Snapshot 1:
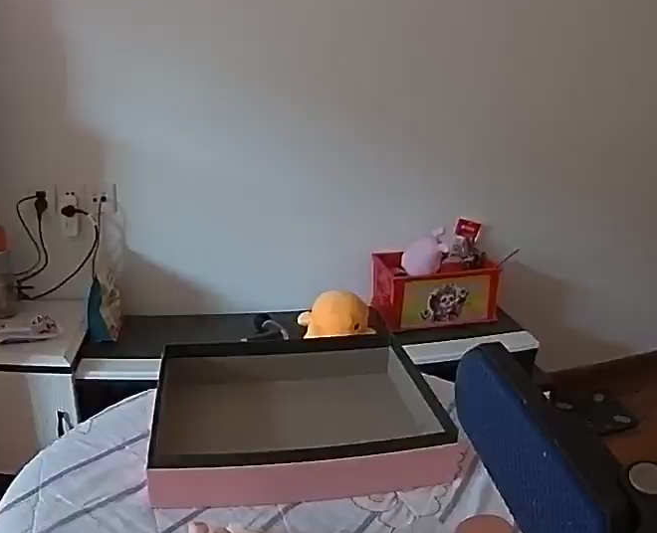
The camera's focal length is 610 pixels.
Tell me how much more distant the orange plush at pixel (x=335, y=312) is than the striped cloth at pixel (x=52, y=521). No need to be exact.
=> Measured from the camera, the orange plush at pixel (x=335, y=312) sits behind the striped cloth at pixel (x=52, y=521) by 4 feet.
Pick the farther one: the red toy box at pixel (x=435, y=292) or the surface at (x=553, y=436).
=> Measured from the camera, the farther of the red toy box at pixel (x=435, y=292) and the surface at (x=553, y=436) is the red toy box at pixel (x=435, y=292).
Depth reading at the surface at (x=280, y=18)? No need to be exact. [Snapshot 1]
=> Looking through the camera, the surface at (x=280, y=18) is about 5 feet away.
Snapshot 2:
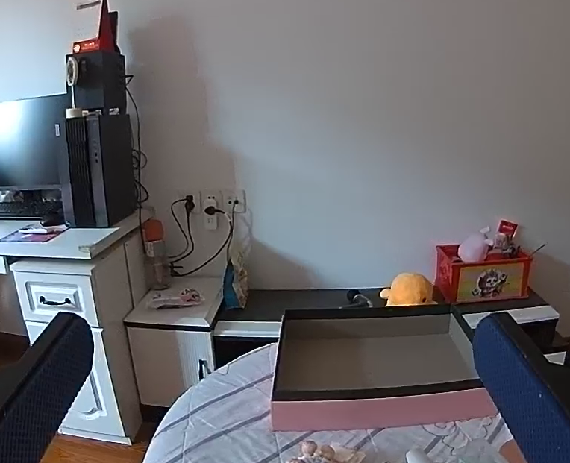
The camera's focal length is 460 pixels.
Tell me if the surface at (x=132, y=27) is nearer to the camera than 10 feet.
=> yes
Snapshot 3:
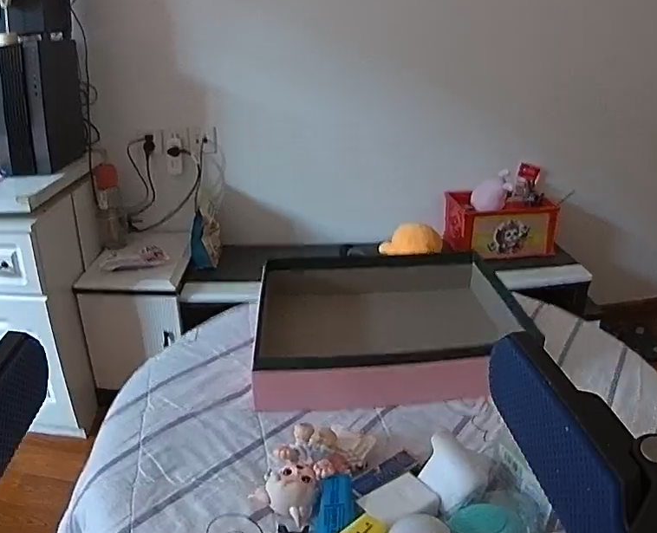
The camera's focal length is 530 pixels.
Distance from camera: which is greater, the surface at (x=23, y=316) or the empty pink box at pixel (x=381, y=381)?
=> Out of the surface at (x=23, y=316) and the empty pink box at pixel (x=381, y=381), the one further from the camera is the surface at (x=23, y=316).
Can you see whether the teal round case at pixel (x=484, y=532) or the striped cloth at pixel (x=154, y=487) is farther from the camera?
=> For the teal round case at pixel (x=484, y=532) versus the striped cloth at pixel (x=154, y=487), the deeper object is the striped cloth.
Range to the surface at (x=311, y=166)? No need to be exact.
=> Seen from the camera, the surface at (x=311, y=166) lies at a depth of 5 feet.
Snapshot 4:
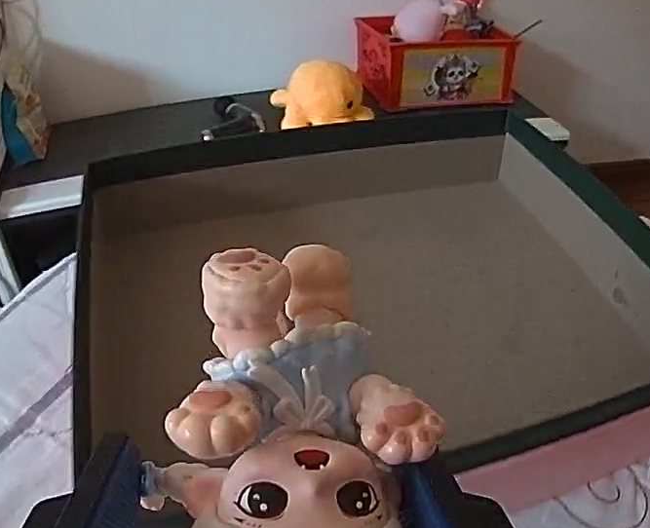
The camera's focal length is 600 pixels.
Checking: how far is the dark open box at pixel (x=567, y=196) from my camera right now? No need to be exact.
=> The image puts the dark open box at pixel (x=567, y=196) at a depth of 1 foot.
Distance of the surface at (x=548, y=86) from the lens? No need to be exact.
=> The camera depth at the surface at (x=548, y=86) is 5 feet.
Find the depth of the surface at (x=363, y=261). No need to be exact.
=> From where the picture was taken, the surface at (x=363, y=261) is about 1 foot away.
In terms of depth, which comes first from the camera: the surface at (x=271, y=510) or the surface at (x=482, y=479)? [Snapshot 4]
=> Between the surface at (x=482, y=479) and the surface at (x=271, y=510), the nearer to the camera turns out to be the surface at (x=271, y=510).
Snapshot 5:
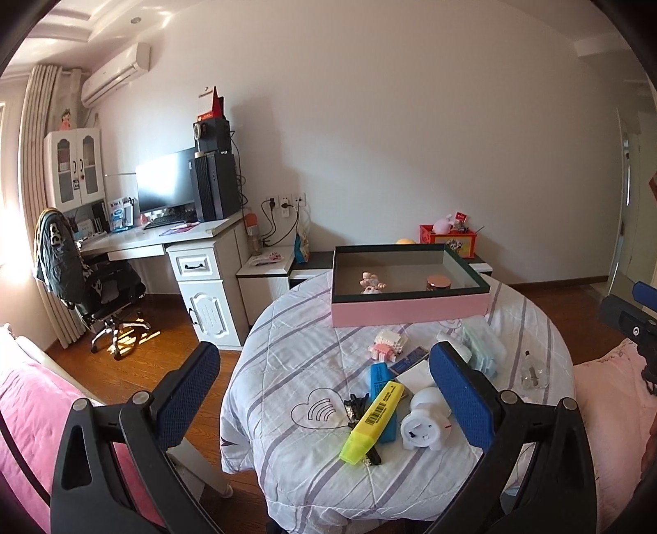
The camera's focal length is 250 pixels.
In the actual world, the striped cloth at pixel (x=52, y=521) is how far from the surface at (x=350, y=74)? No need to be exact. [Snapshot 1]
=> Between the striped cloth at pixel (x=52, y=521) and the surface at (x=350, y=74), the distance is 5 feet.
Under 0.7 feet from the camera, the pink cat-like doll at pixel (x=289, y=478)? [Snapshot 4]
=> yes
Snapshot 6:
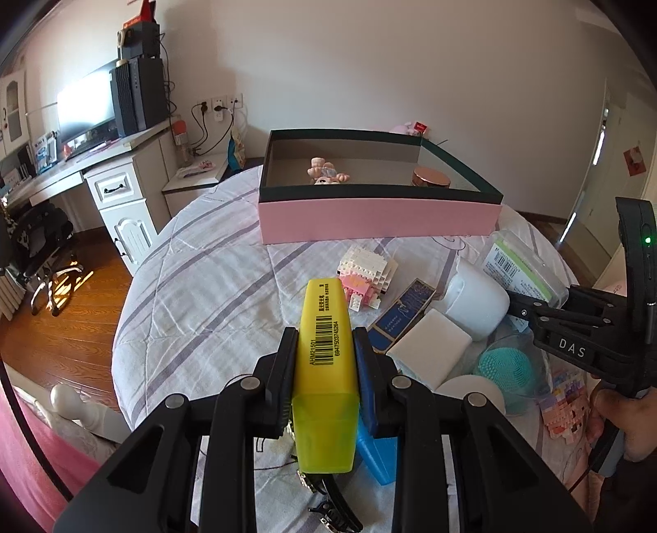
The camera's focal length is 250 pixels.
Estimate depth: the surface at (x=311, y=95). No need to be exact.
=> The surface at (x=311, y=95) lies at roughly 4 feet from the camera.
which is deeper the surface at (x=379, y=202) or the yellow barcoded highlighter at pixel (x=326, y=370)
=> In this photo, of the surface at (x=379, y=202) and the yellow barcoded highlighter at pixel (x=326, y=370), the more distant one is the surface at (x=379, y=202).
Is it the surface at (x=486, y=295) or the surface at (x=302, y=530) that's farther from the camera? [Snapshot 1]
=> Between the surface at (x=486, y=295) and the surface at (x=302, y=530), the one lying at greater depth is the surface at (x=486, y=295).
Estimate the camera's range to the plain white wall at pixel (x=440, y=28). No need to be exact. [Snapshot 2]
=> The plain white wall at pixel (x=440, y=28) lies at roughly 5 feet from the camera.
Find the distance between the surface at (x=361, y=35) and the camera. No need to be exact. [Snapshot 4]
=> The z-distance from the camera to the surface at (x=361, y=35) is 4 feet.
